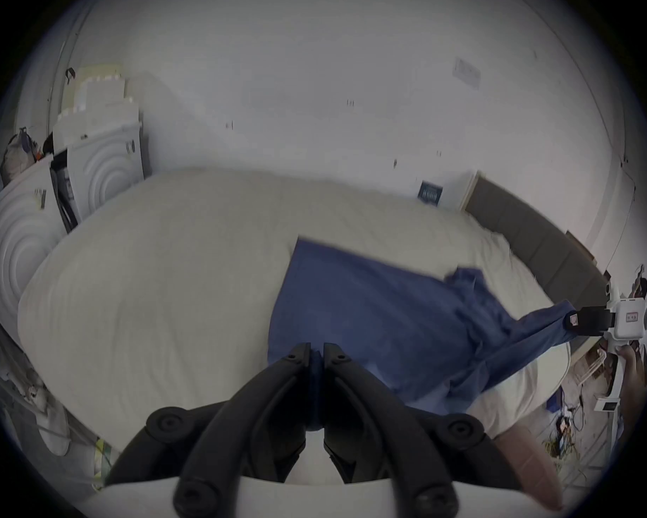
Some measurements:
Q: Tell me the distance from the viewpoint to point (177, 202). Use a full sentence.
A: Measured from the camera, point (177, 202) is 56.2 cm away.
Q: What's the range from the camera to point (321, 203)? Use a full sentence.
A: The z-distance from the camera to point (321, 203) is 72.1 cm.
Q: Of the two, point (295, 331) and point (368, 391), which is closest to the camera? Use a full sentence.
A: From the camera's viewpoint, the closer of point (295, 331) and point (368, 391) is point (368, 391).
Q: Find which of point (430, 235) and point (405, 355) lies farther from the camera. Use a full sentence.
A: Of the pair point (430, 235) and point (405, 355), the one farther out is point (430, 235).
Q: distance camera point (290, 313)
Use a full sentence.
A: The estimated depth of point (290, 313) from the camera is 32.7 cm.
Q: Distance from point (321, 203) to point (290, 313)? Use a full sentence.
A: In the real scene, point (290, 313) and point (321, 203) are separated by 49.5 cm, point to point.
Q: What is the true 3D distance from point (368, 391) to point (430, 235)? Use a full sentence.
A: The actual distance between point (368, 391) and point (430, 235) is close to 74.9 cm.
